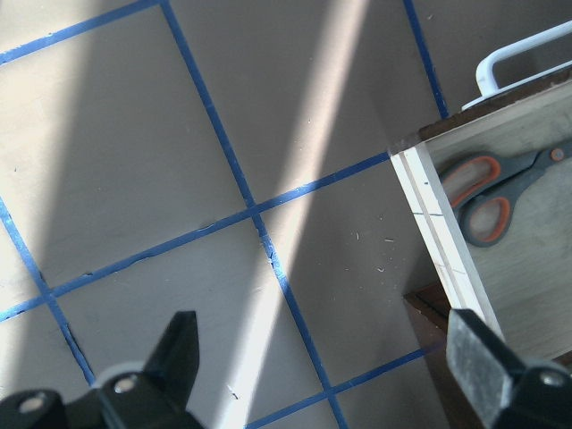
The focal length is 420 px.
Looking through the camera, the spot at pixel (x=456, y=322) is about one hundred thirty-six millimetres away.
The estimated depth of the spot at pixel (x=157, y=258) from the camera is four hundred fifty-four millimetres.
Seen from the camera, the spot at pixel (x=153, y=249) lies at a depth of four hundred fifty-two millimetres.
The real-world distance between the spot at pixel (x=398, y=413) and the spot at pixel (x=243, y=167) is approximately three hundred fifty-two millimetres.
